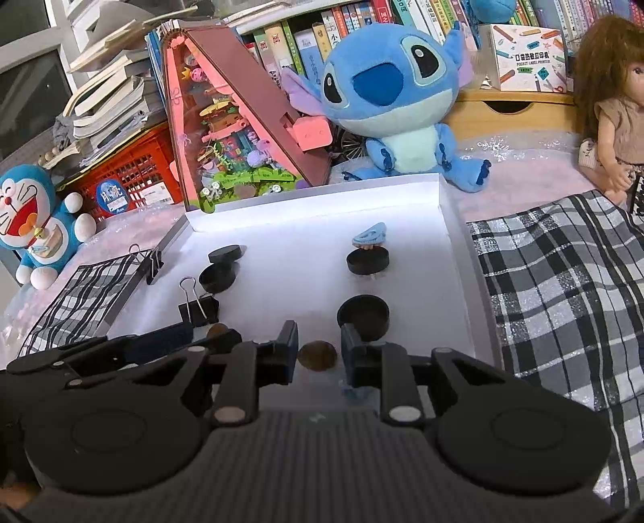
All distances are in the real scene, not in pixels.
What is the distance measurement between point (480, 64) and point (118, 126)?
546 millimetres

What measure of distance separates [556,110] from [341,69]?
12.04 inches

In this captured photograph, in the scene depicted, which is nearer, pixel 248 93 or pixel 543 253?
pixel 543 253

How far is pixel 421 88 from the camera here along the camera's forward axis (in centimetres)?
22.8

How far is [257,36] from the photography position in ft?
1.072

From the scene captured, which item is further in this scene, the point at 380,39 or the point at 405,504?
the point at 380,39

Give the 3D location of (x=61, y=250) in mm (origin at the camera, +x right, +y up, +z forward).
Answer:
(-504, 13, 428)

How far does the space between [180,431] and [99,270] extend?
433mm

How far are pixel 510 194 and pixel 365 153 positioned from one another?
19.6 centimetres

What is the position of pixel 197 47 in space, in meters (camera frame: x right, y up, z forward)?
(-0.118, 0.205, 0.224)

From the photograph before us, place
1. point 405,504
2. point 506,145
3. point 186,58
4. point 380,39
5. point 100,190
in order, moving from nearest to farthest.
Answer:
point 405,504, point 380,39, point 186,58, point 506,145, point 100,190

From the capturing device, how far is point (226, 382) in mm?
68

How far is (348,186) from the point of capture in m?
0.285

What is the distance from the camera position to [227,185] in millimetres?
343

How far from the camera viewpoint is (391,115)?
0.251m

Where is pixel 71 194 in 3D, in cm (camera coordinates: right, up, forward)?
(-48.7, 12.3, 43.2)

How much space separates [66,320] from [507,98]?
2.142 feet

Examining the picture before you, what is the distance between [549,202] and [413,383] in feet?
0.898

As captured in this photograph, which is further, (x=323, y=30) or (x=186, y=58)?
(x=323, y=30)

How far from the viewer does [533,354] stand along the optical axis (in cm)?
13.8

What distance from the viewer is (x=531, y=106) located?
0.289m

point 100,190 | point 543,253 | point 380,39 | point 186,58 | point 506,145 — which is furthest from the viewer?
point 100,190

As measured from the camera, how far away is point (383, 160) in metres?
0.291
